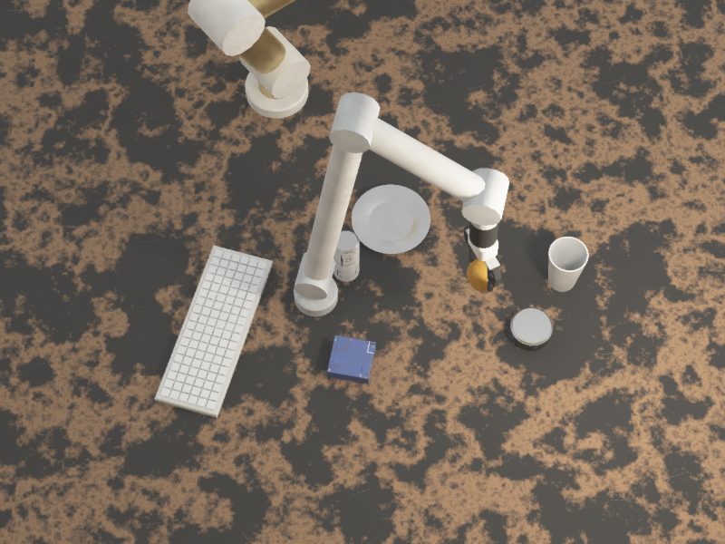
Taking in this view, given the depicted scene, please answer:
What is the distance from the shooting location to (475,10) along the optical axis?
3419 mm

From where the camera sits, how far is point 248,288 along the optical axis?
3.081 m

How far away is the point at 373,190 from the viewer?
3187 mm

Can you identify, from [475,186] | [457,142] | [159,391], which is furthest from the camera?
[457,142]

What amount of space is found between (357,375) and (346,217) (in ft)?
1.234

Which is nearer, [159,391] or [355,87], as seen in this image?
[159,391]

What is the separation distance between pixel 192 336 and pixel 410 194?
554mm

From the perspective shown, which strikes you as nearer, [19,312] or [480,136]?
[19,312]

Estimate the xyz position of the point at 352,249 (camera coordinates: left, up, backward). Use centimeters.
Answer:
(1.9, 4.4, -298.9)

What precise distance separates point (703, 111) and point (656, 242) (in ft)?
1.157

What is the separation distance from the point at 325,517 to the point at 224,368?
36.5cm

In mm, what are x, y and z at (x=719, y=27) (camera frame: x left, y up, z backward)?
(-806, 552, -3400)

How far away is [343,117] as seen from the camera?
7.984ft

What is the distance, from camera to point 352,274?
307.8cm

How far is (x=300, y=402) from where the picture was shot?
2.984 m

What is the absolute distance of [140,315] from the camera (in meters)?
3.069

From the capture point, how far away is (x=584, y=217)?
3177 millimetres
